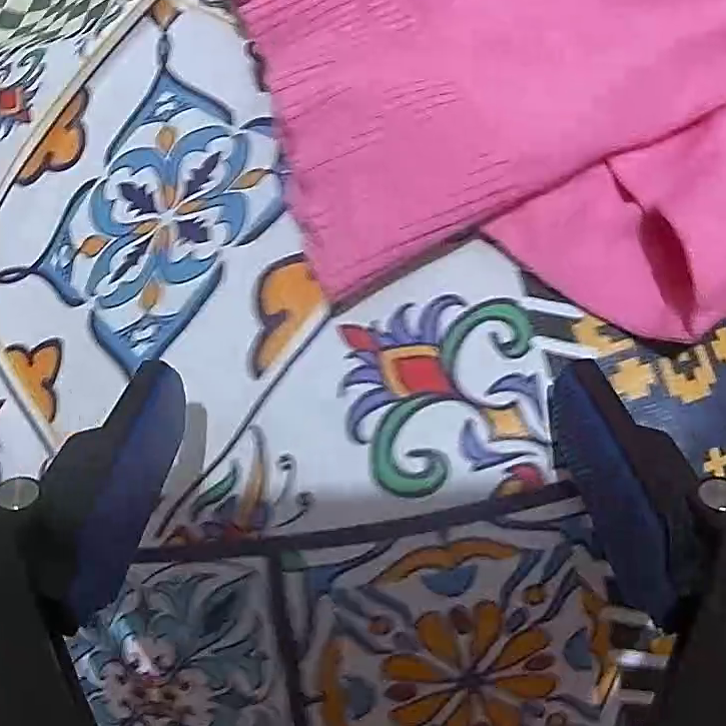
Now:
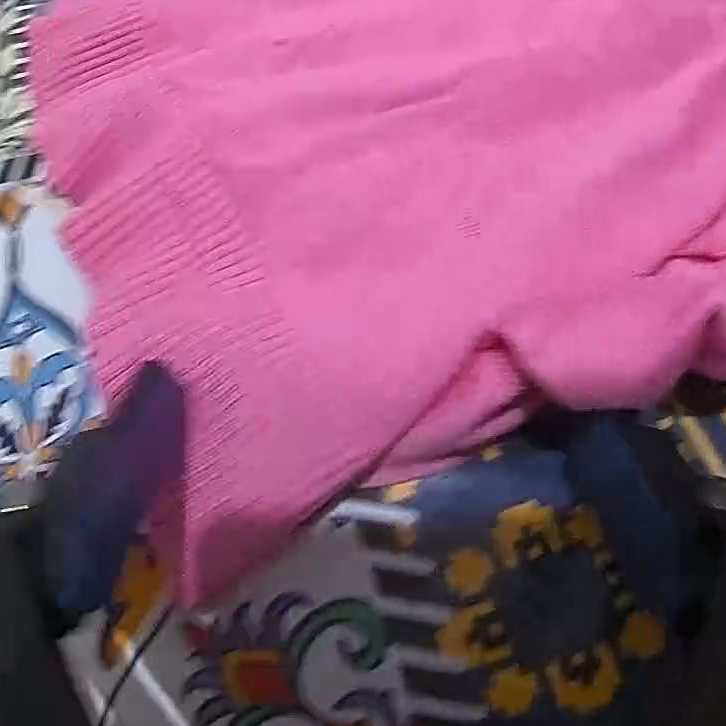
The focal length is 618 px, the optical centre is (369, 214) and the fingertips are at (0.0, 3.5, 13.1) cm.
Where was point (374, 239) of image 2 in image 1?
[522, 45]
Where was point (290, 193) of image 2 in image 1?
[454, 5]
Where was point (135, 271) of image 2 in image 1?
[322, 43]
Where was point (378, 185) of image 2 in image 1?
[523, 11]
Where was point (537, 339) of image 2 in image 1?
[645, 139]
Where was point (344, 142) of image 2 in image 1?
out of view
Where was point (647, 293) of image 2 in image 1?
[724, 124]
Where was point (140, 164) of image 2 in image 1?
out of view
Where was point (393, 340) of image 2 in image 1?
[537, 114]
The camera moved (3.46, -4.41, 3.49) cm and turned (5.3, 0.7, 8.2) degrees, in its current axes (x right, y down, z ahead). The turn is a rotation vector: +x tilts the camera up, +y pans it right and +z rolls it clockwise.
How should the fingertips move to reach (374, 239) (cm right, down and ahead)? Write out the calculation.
Match in image 1: (522, 45)
Lens distortion: small
With the camera's turn undone = (522, 45) rotated by (-5.3, -0.7, -8.2) degrees = (490, 86)
Parallax in y = 86 - 239 = -153 px
Pixels from centre = 86 - 214 = -128 px
Depth = (focal length * move down - pixels from centre * move ahead) / parallax = (618 * (-4.41) - (-128) * 3.49) / (-153) = (-2725.38 - (-446.72)) / (-153) = -2278.66 / (-153) = 14.9 cm
Right of the camera = (x - centre x) * depth / focal length = (374 - 369) * 14.9 / 618 = 0.1 cm
Down from the camera = (y - centre y) * depth / focal length = (239 - 214) * 14.9 / 618 = 0.6 cm
From the fingertips = (right, down, depth) - fingertips = (0.1, 0.6, 14.9) - (0.0, 3.5, 13.1) = (0.1, -2.9, 1.8) cm
Between the fingers? no
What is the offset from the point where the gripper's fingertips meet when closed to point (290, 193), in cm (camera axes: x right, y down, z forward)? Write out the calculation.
Match in image 1: (454, 5)
Lens distortion: too large to triangulate
Depth by eye ~ 15.1 cm
Right of the camera = (x - centre x) * depth / focal length = (290 - 369) * 15.1 / 618 = -1.9 cm
Down from the camera = (y - centre y) * depth / focal length = (193 - 214) * 15.1 / 618 = -0.5 cm
From the fingertips = (right, down, depth) - fingertips = (-1.9, -0.5, 15.1) - (0.0, 3.5, 13.1) = (-1.9, -4.0, 2.0) cm
Between the fingers? no
